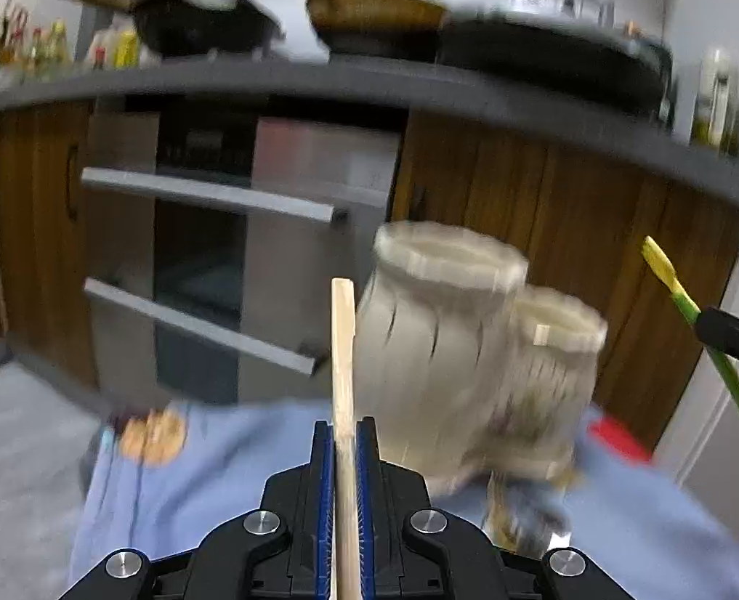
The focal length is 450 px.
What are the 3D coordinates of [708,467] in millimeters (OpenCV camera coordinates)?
(397, 185, 382)

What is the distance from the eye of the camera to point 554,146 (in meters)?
0.46

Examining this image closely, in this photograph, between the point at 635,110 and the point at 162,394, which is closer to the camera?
the point at 635,110

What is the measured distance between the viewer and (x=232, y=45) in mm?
879

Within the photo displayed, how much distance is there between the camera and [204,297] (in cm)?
68.8

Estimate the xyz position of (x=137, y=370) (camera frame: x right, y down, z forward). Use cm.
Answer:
(-46.6, 13.7, 80.8)

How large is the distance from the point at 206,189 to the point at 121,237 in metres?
0.26

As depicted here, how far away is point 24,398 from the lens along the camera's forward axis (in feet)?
3.01

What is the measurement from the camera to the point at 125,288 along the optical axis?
74.9 centimetres

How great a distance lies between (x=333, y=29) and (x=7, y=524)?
1.13 m

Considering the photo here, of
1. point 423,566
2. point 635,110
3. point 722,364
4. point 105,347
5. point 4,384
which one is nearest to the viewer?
point 423,566

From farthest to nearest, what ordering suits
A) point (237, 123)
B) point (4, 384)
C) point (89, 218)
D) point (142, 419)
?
point (4, 384) → point (89, 218) → point (237, 123) → point (142, 419)

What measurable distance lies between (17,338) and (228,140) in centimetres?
95.4

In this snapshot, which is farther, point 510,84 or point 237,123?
point 237,123

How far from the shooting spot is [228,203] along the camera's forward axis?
0.57m

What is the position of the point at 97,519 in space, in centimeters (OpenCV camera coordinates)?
(-14.9, 11.9, 19.1)

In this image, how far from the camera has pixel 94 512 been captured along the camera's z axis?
19.5 centimetres

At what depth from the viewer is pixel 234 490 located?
0.786 feet

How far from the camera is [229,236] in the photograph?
638mm

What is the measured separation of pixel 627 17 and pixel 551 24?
0.71 m

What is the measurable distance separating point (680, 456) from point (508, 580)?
51.0 cm

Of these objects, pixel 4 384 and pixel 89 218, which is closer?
pixel 89 218

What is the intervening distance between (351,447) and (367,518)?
0.04m
